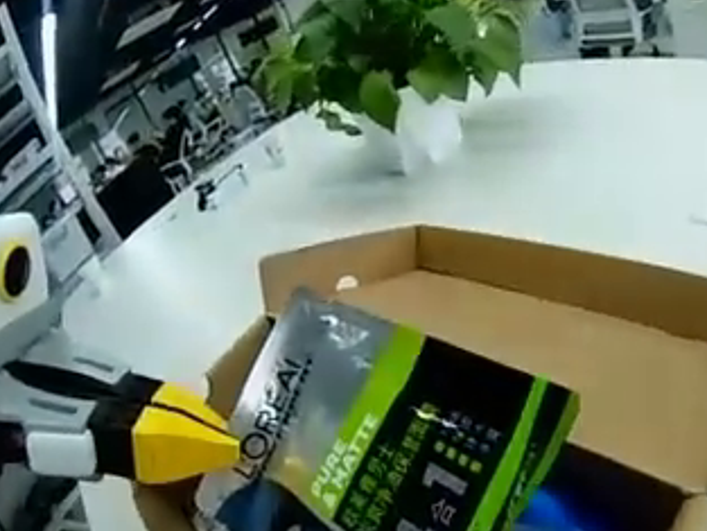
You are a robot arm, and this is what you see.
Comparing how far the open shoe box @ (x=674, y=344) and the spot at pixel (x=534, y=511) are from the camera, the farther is the open shoe box @ (x=674, y=344).
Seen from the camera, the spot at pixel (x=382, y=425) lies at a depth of 159 millimetres.
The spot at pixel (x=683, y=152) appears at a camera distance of 436 millimetres.
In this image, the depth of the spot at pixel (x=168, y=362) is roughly 584 millimetres.
